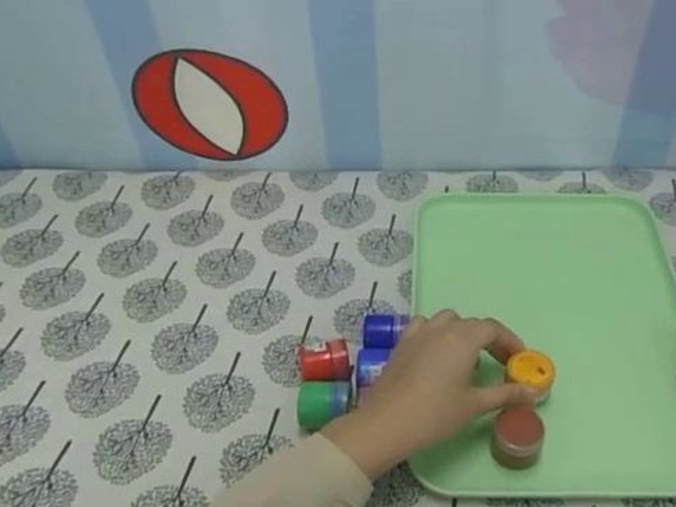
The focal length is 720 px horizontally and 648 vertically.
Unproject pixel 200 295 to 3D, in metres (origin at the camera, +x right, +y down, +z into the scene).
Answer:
(-0.110, 0.035, 0.618)

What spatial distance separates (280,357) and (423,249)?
154 millimetres

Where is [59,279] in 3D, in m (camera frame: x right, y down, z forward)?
(-0.228, 0.020, 0.641)

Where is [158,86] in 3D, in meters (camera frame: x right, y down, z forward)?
(-0.162, -0.169, 0.664)

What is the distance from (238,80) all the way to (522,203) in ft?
0.94

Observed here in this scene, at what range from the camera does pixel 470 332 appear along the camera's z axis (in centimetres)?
46.9

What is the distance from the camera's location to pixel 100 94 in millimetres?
682

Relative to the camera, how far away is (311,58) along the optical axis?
0.62 meters

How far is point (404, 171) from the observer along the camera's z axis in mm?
695

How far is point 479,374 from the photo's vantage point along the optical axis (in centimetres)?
53.2

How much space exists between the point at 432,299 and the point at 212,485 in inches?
8.32

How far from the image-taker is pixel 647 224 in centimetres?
62.0

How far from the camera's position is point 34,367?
22.94 inches

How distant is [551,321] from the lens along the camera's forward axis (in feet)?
1.82

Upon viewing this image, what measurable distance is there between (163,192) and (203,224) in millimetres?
60

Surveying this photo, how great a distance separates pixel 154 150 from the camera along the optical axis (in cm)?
72.9

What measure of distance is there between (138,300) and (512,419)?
1.045ft
